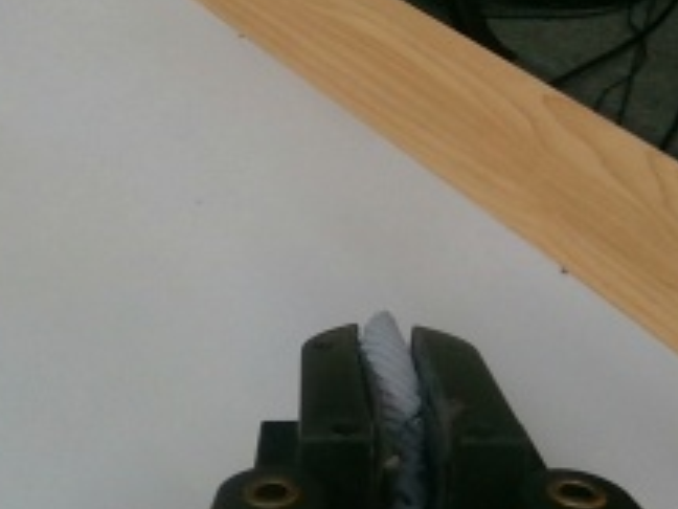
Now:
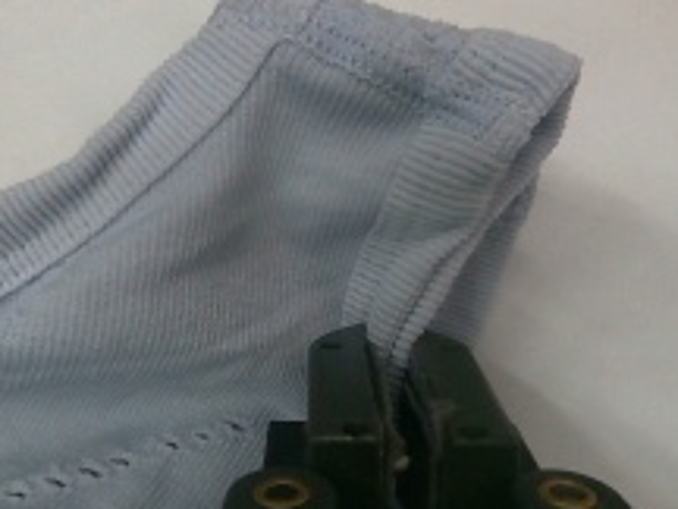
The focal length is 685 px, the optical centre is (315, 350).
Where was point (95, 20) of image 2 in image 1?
hidden
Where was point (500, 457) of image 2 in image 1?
on the gripper
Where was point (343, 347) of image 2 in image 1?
on the gripper
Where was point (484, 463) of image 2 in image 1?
on the gripper
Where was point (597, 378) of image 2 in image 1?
out of view
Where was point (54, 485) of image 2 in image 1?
out of view
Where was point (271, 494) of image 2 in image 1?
on the gripper
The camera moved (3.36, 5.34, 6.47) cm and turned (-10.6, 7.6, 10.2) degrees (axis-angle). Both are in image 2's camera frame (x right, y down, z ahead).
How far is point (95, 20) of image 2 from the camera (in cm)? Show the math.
Match in image 1: hidden, so can't triangulate
Depth by eye ≈ 15.7 cm
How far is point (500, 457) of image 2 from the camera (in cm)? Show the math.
Match in image 1: it moves with the camera, so can't triangulate
Depth by eye ≈ 7.3 cm
